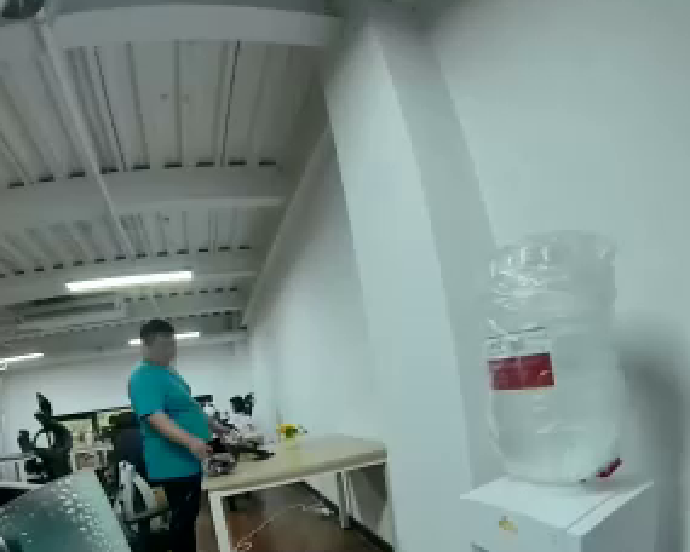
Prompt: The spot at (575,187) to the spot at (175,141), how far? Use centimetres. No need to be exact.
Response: 260 cm

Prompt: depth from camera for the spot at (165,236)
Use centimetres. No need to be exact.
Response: 362 cm

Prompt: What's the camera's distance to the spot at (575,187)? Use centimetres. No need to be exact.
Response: 95 cm

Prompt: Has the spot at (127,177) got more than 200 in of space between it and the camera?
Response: no

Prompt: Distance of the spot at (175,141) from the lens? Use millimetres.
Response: 2618 mm

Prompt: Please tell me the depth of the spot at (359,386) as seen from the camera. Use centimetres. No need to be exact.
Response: 207 cm

